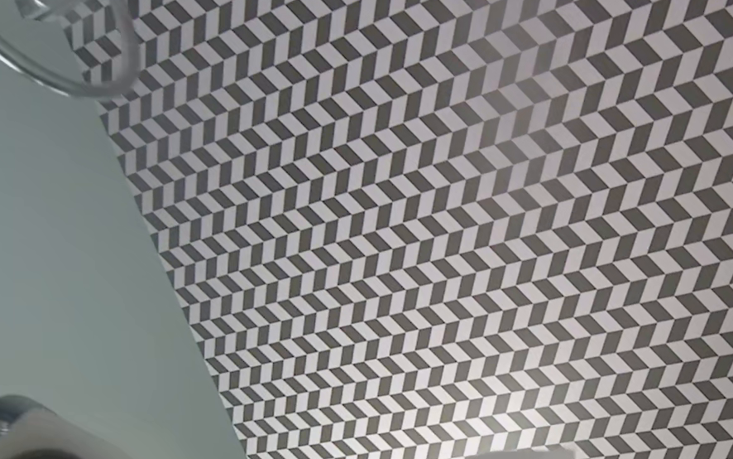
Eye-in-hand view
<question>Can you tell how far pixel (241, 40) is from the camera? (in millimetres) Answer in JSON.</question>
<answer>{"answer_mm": 770}</answer>
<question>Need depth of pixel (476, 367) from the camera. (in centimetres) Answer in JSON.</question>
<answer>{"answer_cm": 69.2}</answer>
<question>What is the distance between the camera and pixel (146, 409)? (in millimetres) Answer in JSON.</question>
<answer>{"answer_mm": 883}</answer>
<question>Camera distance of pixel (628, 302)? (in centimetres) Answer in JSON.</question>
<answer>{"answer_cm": 57.4}</answer>
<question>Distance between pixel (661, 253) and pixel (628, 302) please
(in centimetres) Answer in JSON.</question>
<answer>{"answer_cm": 6.6}</answer>
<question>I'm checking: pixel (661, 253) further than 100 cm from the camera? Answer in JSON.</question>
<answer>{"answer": false}</answer>
